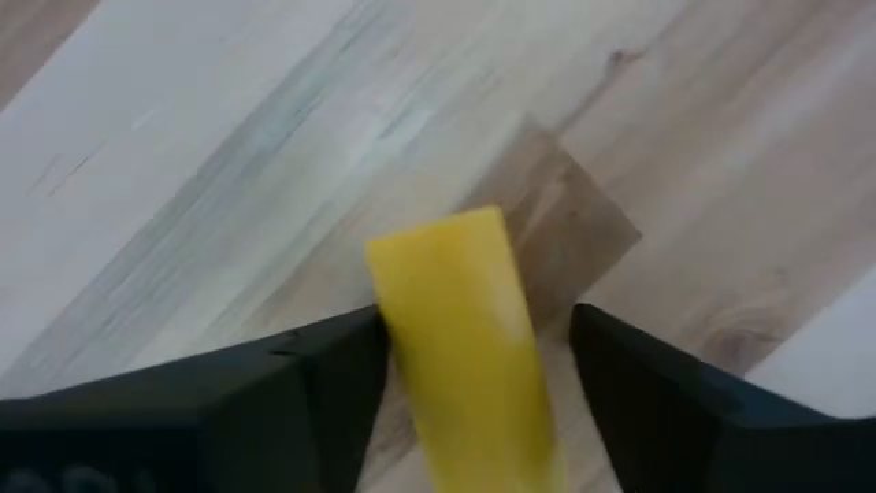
The horizontal offset in the image from the tool tip to the yellow bar block at <466, 341> is 6 mm to the left.
The yellow bar block at <466, 341> lies at roughly 80 mm from the camera.
